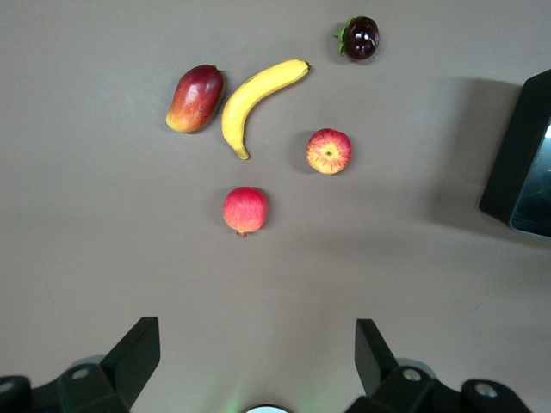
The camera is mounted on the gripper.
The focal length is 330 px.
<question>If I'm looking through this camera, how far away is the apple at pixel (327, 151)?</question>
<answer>About 528 millimetres.</answer>
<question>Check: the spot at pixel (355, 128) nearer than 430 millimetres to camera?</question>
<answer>No</answer>
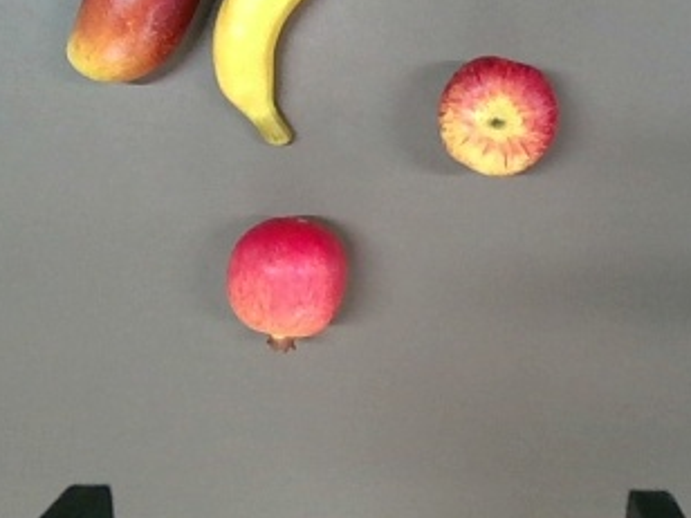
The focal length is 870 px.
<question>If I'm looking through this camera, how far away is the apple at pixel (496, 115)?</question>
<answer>About 510 millimetres.</answer>
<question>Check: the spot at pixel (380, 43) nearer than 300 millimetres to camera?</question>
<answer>No</answer>
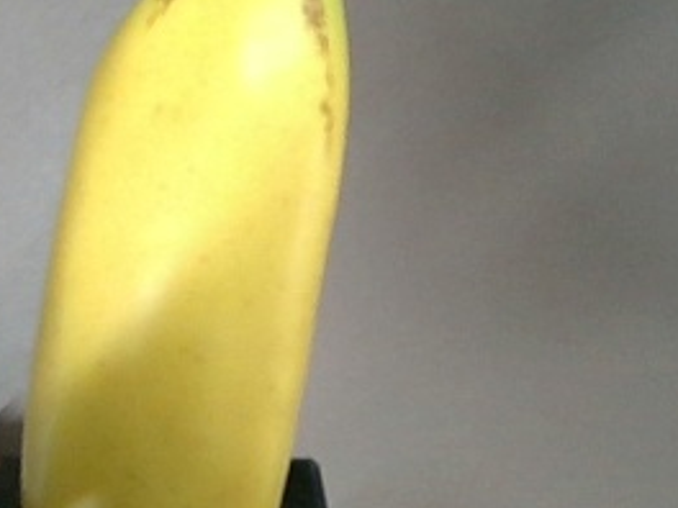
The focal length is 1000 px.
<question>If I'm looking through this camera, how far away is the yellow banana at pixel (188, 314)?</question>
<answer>About 122 millimetres.</answer>
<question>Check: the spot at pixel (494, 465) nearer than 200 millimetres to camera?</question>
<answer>No</answer>
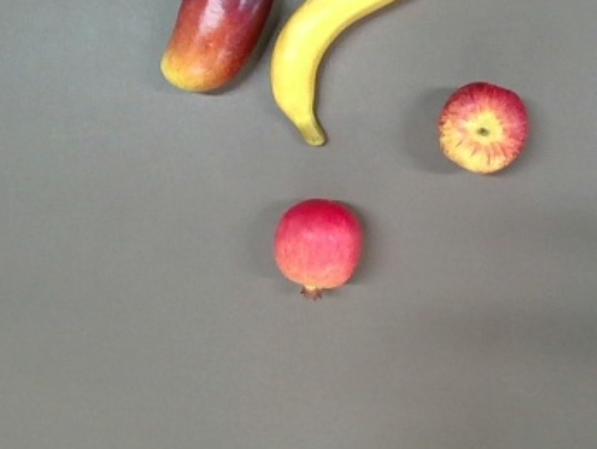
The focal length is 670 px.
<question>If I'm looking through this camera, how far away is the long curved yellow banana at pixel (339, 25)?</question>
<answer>About 564 millimetres.</answer>
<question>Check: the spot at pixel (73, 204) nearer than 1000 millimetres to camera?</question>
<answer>Yes</answer>
